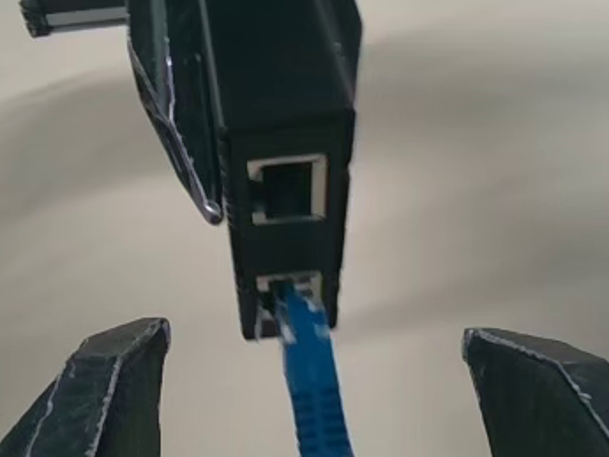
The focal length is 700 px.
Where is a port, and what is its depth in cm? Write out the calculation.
Location: (286, 184)
Endpoints: (251, 193), (325, 186)
Size in pixels = √((325 − 251)² + (193 − 186)²) = 74 px
Real size ≈ 1.2 cm
Depth = focal length × real size ÷ size in pixels = 700 × 1.2 ÷ 74 = 11.4 cm
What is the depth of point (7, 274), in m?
0.297
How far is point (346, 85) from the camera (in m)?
0.103
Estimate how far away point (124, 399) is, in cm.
7.4
